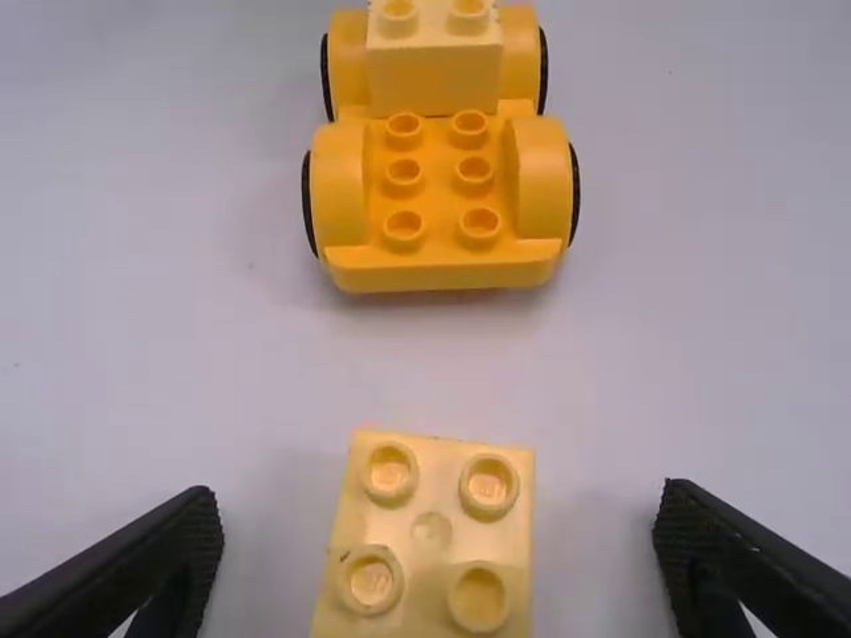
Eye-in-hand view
Say how far the tool tip is from the yellow block seen at [430, 552].
0.014 meters
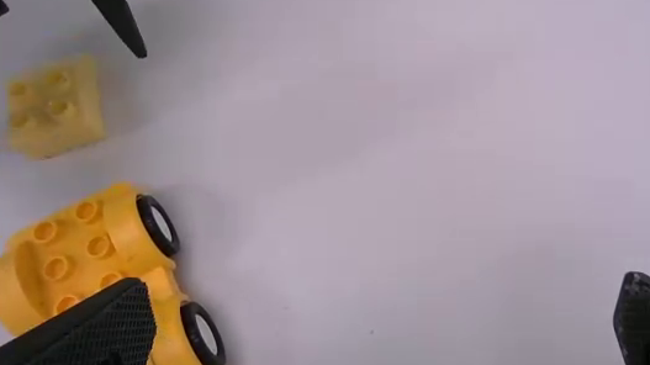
Say how far the tool tip is from the yellow block seen at [52, 100].
0.192 meters
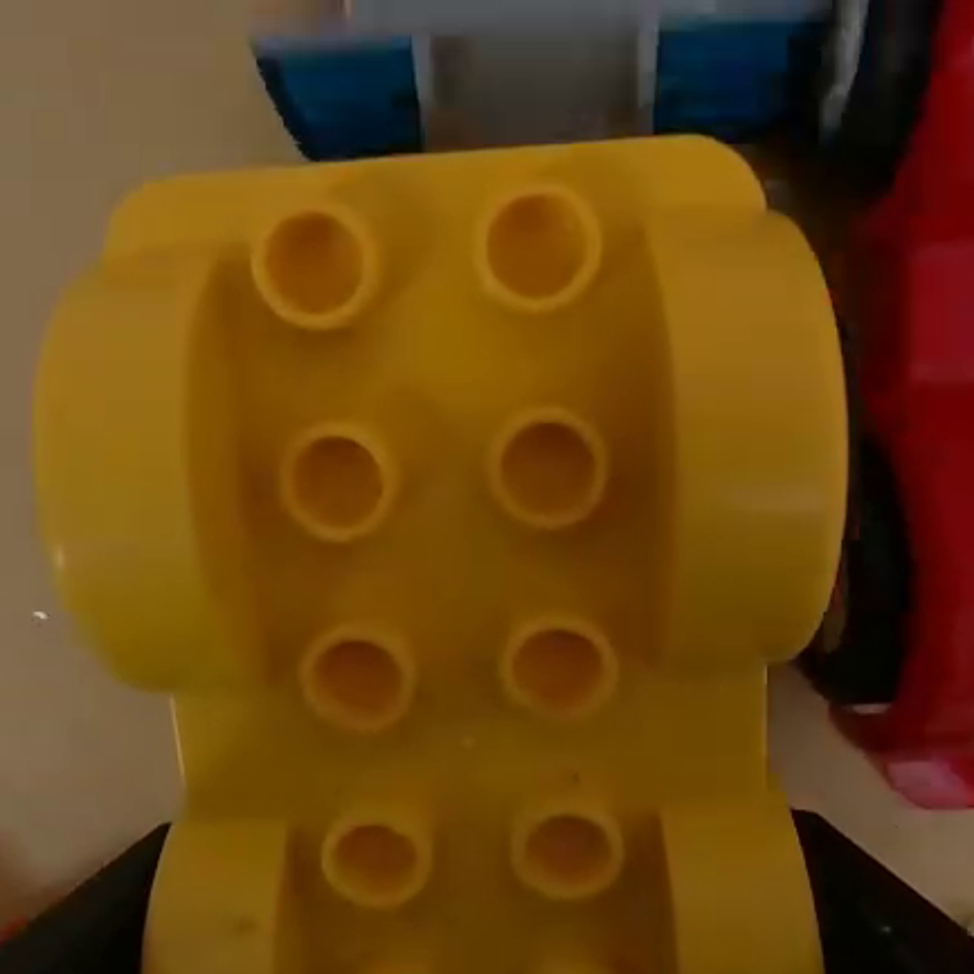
Say how far the tool tip is from the yellow block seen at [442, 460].
0.050 meters
